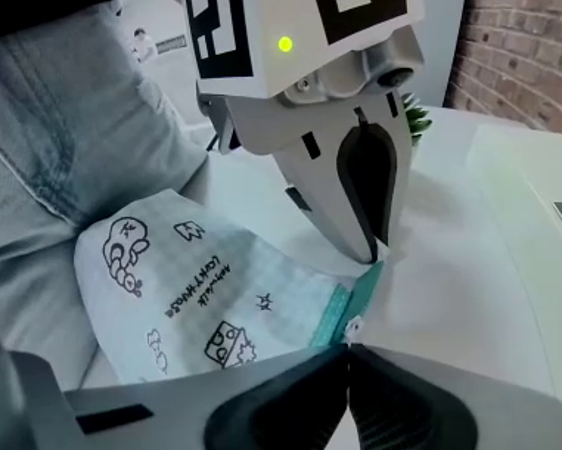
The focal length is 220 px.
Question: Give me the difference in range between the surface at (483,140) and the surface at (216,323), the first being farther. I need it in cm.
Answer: 4.0

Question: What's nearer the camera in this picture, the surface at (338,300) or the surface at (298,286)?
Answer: surface at (338,300)

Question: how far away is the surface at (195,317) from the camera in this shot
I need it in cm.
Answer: 12.2

